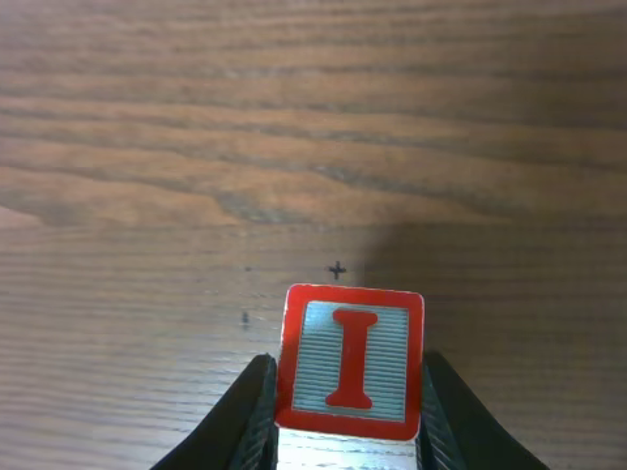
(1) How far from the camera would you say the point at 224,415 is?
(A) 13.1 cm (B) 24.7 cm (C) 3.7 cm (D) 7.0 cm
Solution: (D) 7.0 cm
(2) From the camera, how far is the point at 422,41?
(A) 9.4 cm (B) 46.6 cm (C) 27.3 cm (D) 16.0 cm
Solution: (D) 16.0 cm
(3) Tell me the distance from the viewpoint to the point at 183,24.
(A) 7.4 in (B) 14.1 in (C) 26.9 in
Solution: (A) 7.4 in
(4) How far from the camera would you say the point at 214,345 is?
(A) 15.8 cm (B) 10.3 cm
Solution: (A) 15.8 cm
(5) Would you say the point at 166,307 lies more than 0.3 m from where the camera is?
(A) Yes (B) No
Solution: (B) No
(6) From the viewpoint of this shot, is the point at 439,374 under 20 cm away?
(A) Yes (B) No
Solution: (A) Yes
